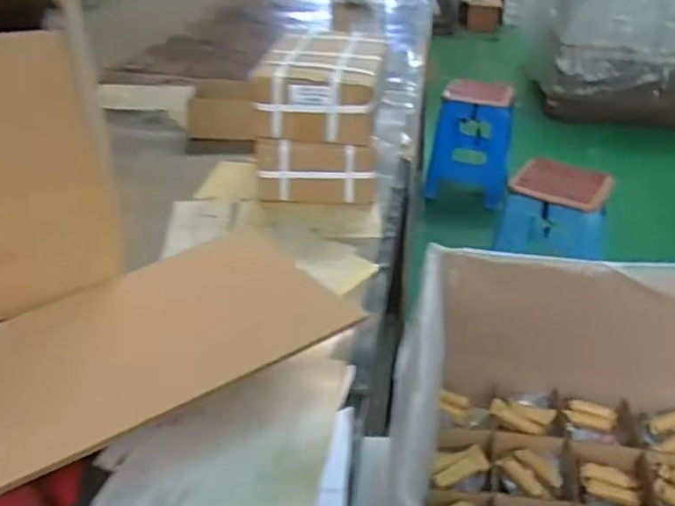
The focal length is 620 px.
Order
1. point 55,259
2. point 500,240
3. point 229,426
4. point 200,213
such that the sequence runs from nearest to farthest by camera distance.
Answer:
point 229,426 → point 55,259 → point 200,213 → point 500,240

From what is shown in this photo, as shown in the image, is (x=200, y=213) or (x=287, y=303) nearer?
(x=287, y=303)

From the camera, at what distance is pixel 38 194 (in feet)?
3.111

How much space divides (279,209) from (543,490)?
633 mm

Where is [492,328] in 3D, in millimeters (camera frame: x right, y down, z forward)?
(211, 102, 845)

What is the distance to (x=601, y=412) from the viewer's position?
2.796 feet

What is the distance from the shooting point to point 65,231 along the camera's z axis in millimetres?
995

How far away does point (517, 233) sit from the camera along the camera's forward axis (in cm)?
194.0

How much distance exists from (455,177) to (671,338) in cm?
191.2

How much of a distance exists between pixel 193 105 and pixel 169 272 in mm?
696

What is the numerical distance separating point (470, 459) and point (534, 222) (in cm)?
132.9

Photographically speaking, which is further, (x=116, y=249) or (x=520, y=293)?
(x=116, y=249)

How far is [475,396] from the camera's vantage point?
2.998 feet

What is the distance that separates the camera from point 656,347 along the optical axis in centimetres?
82.6

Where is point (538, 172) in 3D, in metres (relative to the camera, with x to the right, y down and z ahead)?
(0.646, -0.259, 1.997)

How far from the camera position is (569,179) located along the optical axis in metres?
1.954

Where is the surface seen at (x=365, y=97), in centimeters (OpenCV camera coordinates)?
(4.6, -26.2, 104.3)

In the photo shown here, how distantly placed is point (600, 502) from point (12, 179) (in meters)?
0.911

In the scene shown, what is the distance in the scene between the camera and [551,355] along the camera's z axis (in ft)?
2.866

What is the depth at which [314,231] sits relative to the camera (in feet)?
3.522

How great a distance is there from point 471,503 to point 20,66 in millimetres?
827

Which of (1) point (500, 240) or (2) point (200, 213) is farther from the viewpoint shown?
(1) point (500, 240)

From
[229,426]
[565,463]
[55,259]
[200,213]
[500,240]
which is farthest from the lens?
[500,240]
